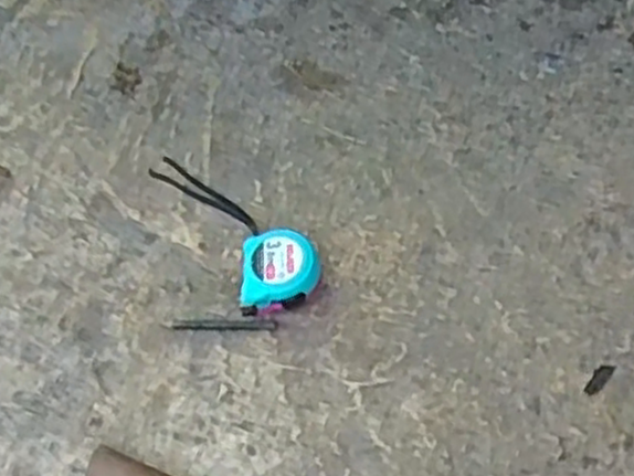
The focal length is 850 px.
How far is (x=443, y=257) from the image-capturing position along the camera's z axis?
651 mm

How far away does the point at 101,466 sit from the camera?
56.9cm

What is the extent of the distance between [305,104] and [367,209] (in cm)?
12.0

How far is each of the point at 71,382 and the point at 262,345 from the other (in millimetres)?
140

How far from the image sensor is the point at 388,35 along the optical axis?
767mm

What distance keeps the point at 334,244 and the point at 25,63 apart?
1.109 ft

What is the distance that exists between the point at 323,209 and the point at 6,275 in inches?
10.02

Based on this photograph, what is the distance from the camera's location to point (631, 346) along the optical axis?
60.8cm

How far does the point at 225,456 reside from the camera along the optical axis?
585 mm

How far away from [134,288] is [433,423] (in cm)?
24.8

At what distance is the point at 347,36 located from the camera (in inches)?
30.34

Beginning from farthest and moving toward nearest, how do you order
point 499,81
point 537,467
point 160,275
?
1. point 499,81
2. point 160,275
3. point 537,467

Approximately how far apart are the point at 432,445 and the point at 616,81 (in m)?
0.359

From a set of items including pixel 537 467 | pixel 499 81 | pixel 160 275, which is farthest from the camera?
pixel 499 81

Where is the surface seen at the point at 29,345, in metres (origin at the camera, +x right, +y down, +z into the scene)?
(-0.214, 0.080, 0.631)

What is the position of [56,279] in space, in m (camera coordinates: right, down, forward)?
(-0.203, 0.033, 0.659)

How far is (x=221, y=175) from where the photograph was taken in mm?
697

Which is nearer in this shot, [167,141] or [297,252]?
[297,252]

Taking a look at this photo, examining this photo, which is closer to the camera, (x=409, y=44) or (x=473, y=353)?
(x=473, y=353)

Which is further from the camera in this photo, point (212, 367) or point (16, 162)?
point (16, 162)

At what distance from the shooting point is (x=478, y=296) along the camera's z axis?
2.084 ft

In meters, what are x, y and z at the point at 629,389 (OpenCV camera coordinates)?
(0.218, 0.105, 0.593)

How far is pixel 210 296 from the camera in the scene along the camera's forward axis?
0.650 m
